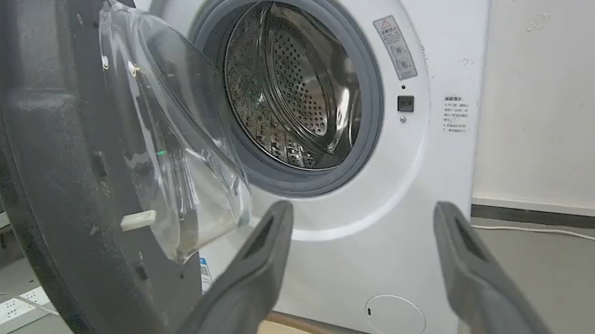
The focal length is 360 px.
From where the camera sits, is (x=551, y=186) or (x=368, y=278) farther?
(x=551, y=186)

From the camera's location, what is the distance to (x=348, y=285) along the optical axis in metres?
0.63

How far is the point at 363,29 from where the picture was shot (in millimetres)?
465

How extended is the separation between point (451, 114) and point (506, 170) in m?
0.64

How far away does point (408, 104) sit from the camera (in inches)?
18.59

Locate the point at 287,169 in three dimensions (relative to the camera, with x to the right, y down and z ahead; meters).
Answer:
(-0.016, 0.004, 0.657)

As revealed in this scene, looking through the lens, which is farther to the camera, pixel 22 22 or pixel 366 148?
pixel 366 148

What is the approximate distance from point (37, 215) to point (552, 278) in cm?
95.0

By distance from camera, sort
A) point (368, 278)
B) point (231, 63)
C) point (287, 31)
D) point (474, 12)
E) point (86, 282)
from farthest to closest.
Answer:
point (287, 31)
point (231, 63)
point (368, 278)
point (474, 12)
point (86, 282)

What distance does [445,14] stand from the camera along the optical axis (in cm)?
39.5

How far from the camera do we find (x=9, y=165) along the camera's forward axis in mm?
229

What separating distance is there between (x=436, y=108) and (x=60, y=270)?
16.05 inches

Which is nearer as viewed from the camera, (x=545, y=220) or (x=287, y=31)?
(x=287, y=31)

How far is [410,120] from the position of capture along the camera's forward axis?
47.9 centimetres

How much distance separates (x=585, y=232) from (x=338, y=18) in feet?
3.02

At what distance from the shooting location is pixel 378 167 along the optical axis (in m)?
0.53

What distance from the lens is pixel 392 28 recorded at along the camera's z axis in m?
0.45

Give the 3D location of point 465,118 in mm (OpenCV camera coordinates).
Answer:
(212, -62, 424)

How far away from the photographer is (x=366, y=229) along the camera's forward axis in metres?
0.56

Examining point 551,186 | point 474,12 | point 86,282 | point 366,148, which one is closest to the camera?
point 86,282

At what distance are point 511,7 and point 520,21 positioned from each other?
4.1 centimetres

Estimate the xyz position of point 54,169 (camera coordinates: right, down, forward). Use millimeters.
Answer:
(-149, 2, 241)

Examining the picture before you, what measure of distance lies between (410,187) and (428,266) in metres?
0.14
